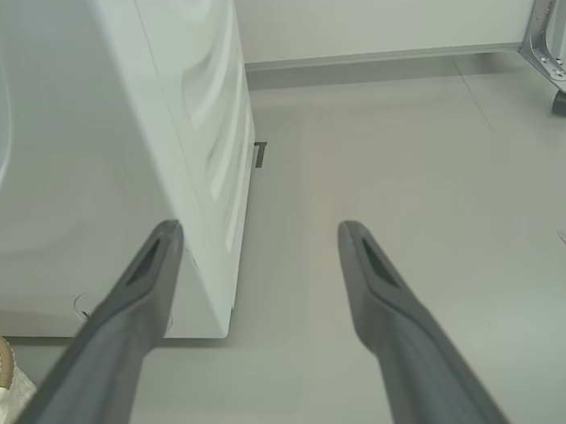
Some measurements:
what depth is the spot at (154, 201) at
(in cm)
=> 30.7
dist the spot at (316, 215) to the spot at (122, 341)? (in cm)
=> 59.0
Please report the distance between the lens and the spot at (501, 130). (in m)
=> 0.770
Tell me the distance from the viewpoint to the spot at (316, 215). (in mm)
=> 655
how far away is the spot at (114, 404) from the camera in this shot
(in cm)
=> 6.2
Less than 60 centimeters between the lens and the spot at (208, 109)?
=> Yes.
